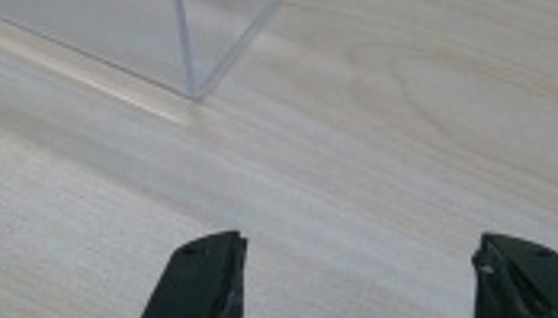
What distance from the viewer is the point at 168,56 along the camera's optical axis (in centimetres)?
18.3

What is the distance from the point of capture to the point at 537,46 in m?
0.207

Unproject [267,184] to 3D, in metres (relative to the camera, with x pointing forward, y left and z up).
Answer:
(0.176, 0.003, -0.007)

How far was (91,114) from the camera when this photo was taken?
189mm

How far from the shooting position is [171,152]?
7.16 inches

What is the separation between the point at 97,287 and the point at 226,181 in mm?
41

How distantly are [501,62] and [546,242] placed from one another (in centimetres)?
6.0

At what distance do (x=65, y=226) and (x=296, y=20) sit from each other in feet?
0.300

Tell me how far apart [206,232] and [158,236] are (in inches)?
0.45

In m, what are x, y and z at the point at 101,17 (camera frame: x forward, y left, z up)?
(0.183, 0.045, 0.035)

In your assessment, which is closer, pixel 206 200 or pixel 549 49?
pixel 206 200

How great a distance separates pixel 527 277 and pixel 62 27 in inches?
5.96

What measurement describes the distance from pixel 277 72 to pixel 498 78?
0.063m

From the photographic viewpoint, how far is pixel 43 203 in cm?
17.2

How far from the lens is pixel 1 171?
0.582 feet

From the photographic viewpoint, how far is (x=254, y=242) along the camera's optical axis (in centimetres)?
16.6

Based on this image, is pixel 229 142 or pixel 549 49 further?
pixel 549 49

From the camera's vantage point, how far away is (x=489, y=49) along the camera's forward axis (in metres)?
0.206

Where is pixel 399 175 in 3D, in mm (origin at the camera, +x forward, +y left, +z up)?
(178, -31, -4)

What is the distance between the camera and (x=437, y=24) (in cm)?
21.2
